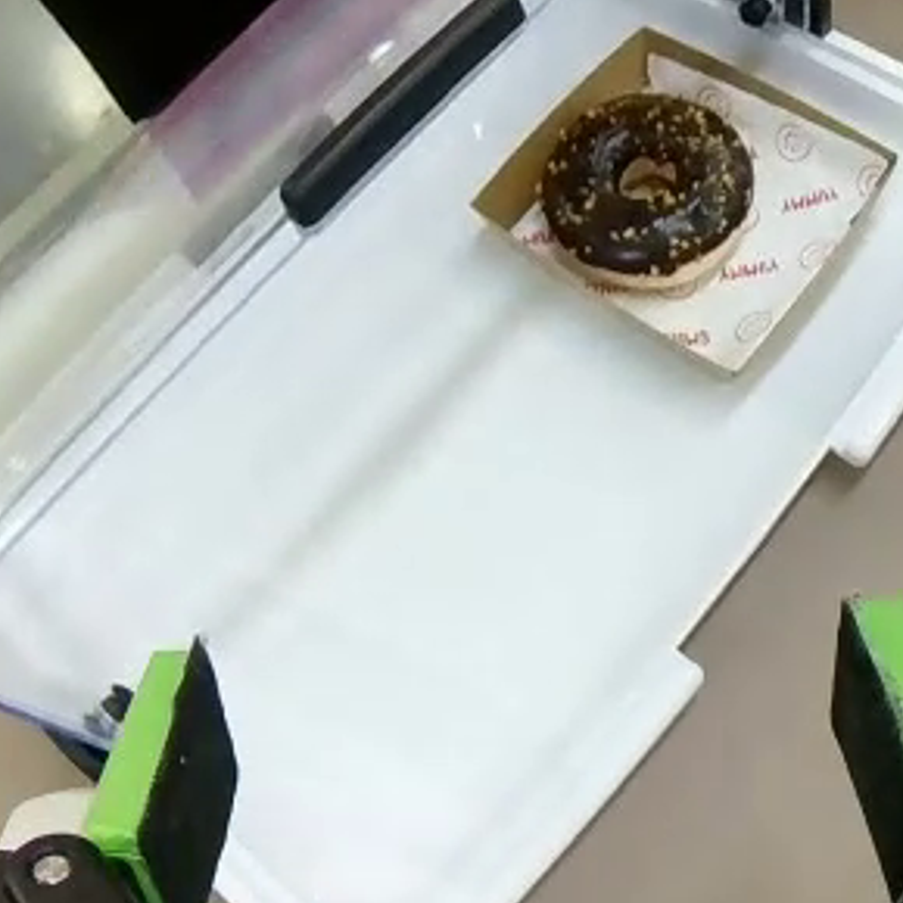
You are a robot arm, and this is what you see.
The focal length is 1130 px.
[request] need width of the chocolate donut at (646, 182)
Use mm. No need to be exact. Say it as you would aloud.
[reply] Ninety-one millimetres
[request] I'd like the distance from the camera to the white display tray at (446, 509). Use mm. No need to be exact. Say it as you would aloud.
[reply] Four hundred fifty-six millimetres
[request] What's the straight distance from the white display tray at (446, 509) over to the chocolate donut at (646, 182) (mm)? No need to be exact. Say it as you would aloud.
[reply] One hundred sixty-five millimetres
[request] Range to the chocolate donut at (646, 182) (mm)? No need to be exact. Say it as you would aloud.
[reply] Four hundred eighty-eight millimetres
